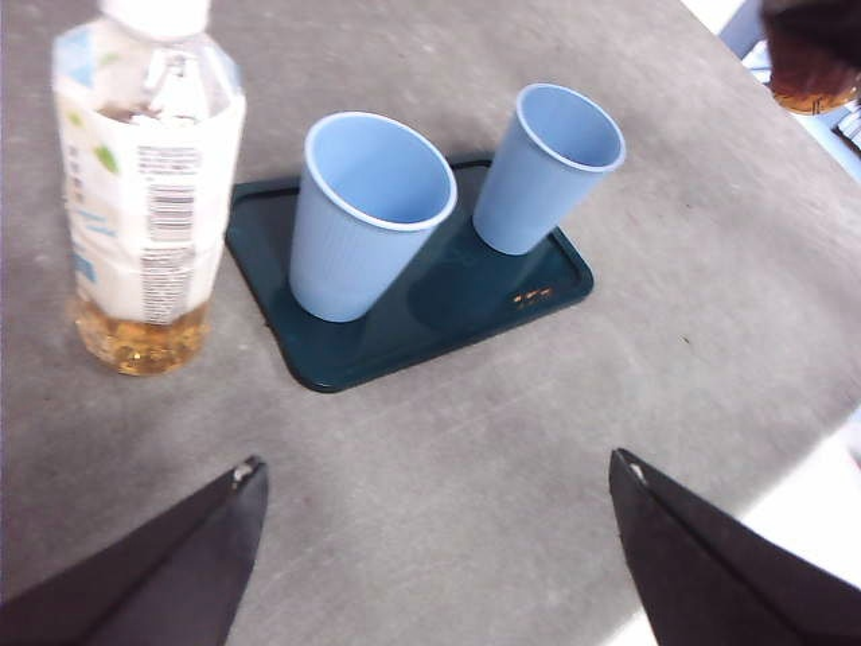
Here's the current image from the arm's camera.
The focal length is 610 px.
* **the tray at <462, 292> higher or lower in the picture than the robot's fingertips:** higher
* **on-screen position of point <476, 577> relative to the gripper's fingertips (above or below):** below
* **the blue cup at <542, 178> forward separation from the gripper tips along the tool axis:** 12.5 inches
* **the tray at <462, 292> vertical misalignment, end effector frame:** down 2.5 inches
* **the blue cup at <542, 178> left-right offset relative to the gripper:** right 2.7 inches
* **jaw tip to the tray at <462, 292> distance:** 12.9 inches
